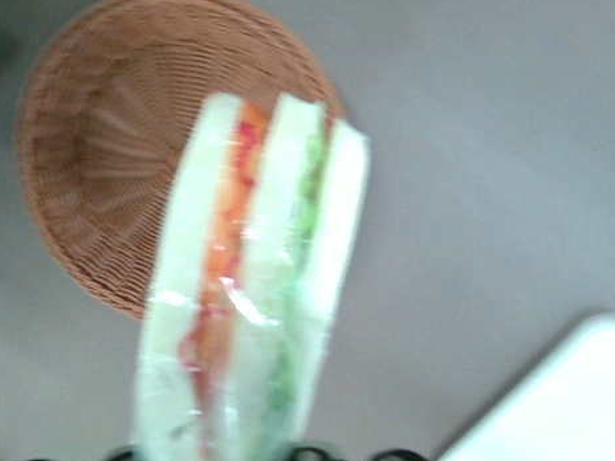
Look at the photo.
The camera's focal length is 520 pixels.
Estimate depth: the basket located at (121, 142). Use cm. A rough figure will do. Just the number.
48
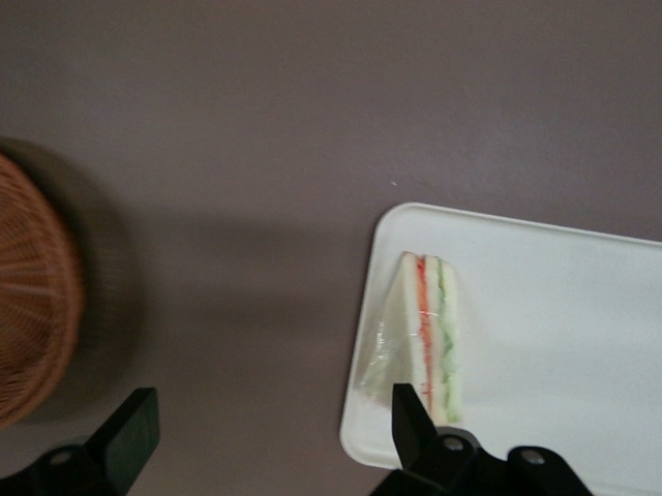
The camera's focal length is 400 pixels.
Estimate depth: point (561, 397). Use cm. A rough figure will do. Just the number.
38
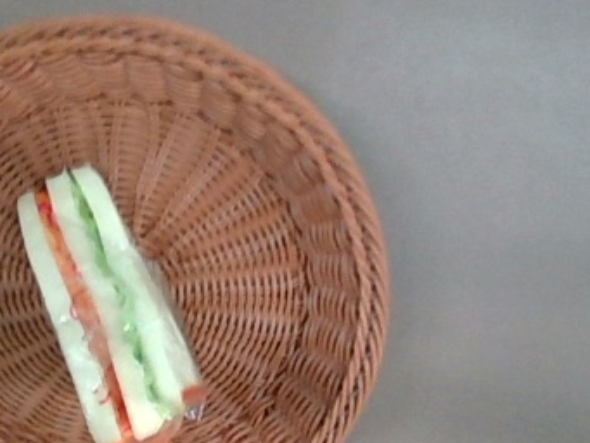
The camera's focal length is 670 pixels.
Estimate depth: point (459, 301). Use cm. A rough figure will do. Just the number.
42
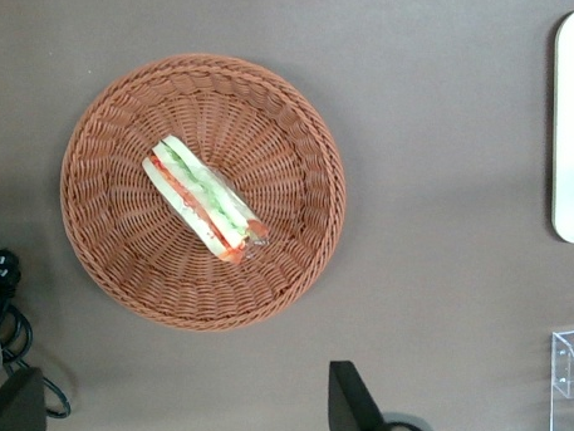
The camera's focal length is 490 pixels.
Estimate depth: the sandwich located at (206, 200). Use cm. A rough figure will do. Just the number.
46
